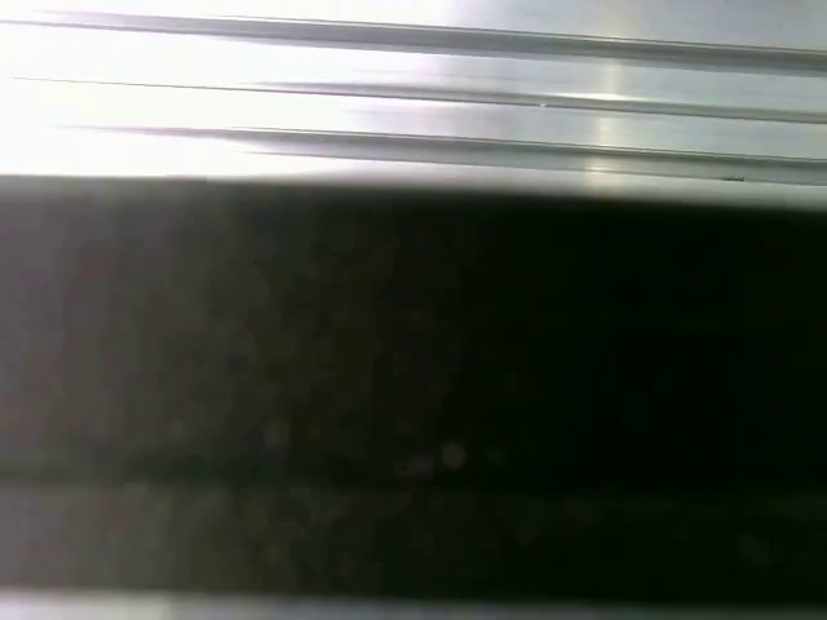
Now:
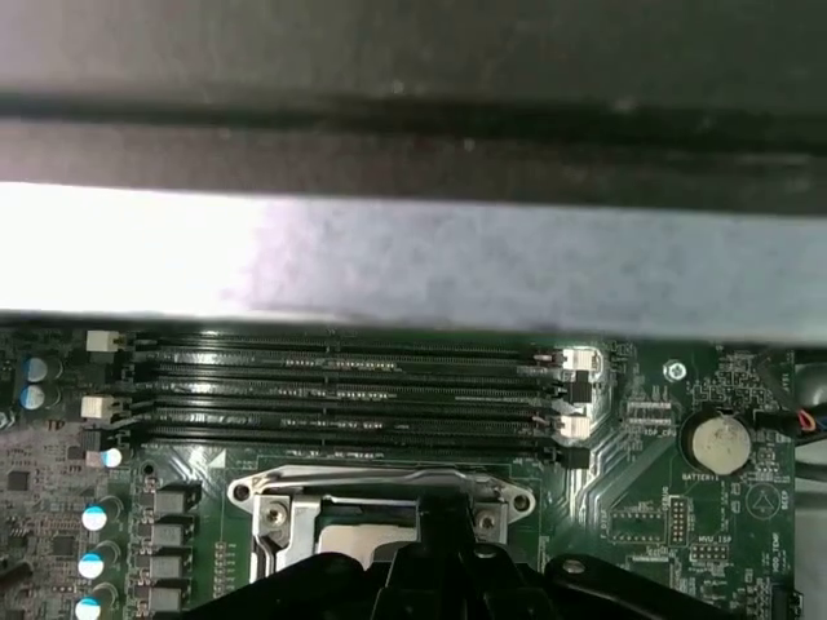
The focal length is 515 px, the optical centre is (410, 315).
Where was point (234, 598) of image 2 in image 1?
out of view
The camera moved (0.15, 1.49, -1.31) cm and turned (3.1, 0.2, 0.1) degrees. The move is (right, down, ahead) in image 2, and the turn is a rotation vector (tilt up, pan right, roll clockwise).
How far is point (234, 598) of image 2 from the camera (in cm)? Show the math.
Match in image 1: out of view, so can't triangulate
Depth ≈ 9.3 cm
